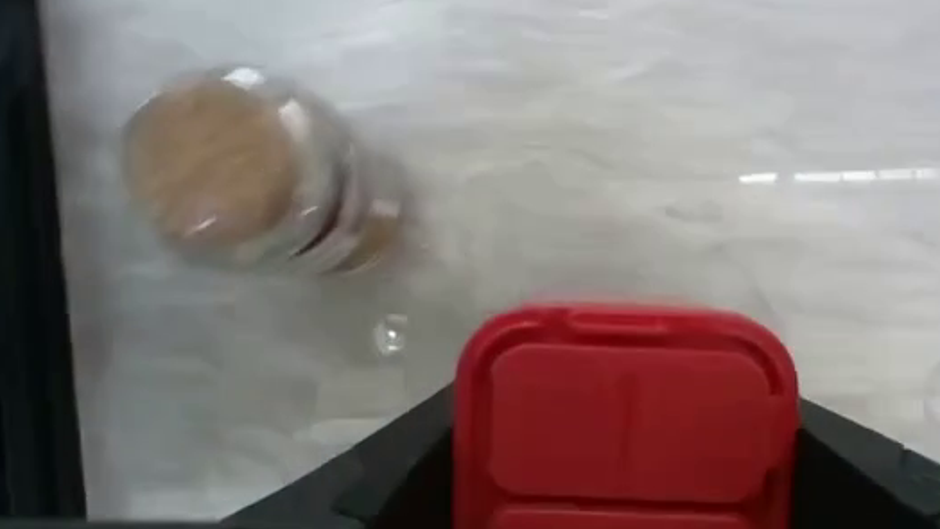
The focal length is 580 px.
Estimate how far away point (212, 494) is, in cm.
16.9
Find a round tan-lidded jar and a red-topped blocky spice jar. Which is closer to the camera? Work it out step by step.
Round tan-lidded jar: pixel (246, 167), depth ~ 10.5 cm
Red-topped blocky spice jar: pixel (625, 454), depth ~ 7.6 cm
Comparison: 7.6 < 10.5
Answer: red-topped blocky spice jar
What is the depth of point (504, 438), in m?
0.076
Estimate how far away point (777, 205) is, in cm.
16.0
